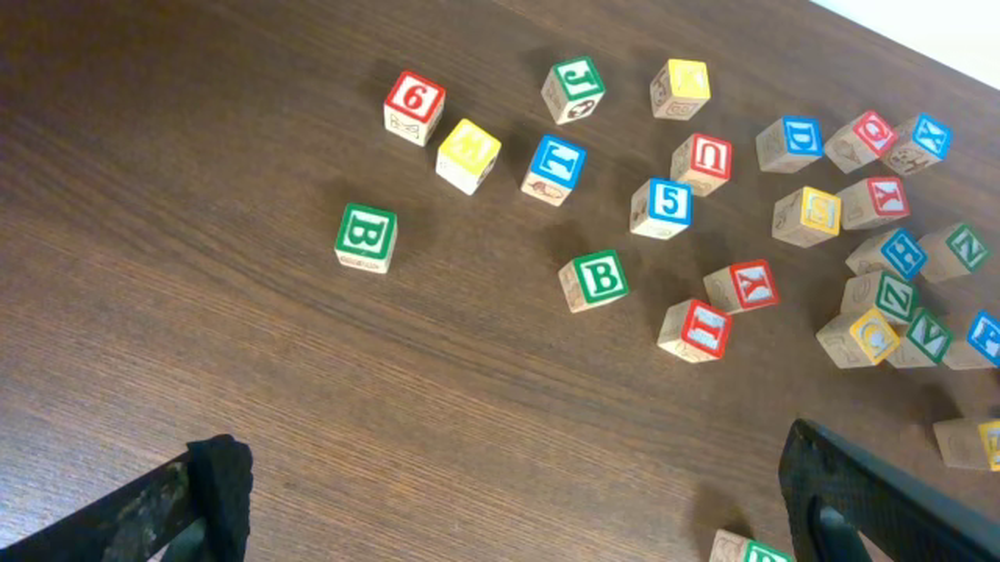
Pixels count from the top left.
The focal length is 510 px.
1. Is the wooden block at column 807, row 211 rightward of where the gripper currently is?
Yes.
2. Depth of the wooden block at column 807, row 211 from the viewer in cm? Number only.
35.7
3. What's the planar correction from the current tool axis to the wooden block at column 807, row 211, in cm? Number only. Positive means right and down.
21.7, 4.0
